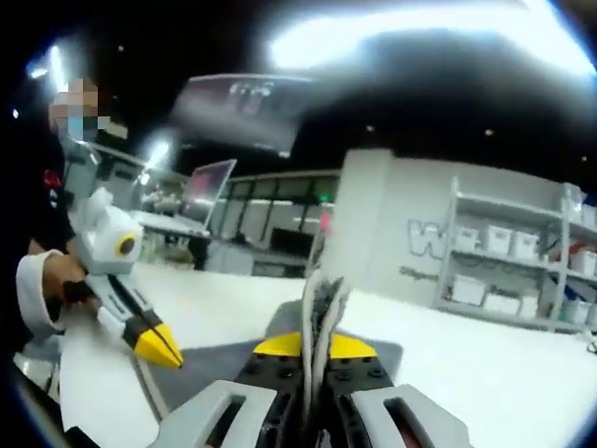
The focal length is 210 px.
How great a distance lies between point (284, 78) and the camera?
67.0 cm

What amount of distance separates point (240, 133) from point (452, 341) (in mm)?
927

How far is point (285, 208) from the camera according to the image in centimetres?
435.7

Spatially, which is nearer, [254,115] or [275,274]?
[254,115]

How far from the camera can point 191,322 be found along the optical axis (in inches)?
11.28

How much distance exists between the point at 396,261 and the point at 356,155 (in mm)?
1681

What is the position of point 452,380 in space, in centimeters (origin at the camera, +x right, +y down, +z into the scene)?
(25.1, 25.3, 19.8)

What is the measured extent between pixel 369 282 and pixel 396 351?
96.33 inches

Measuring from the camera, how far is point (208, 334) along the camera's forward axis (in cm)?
26.8

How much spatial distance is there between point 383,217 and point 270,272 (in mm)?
1600

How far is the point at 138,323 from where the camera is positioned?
0.521 ft

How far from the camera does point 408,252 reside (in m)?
2.323

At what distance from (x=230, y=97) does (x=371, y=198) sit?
2438mm

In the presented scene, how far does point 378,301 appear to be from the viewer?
0.843m

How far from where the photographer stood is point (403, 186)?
253.9 centimetres

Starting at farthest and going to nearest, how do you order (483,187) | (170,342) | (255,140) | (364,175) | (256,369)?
(364,175), (483,187), (255,140), (170,342), (256,369)

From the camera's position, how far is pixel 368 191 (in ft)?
9.192

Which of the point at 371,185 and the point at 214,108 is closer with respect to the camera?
the point at 214,108

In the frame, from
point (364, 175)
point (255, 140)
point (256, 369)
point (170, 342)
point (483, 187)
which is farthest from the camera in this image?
point (364, 175)

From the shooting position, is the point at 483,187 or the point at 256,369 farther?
the point at 483,187

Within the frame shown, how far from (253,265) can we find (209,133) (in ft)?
5.680

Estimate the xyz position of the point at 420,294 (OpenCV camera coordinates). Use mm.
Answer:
(1468, 835, 2107)

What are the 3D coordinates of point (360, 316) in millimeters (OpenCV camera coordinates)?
(184, 274, 563)
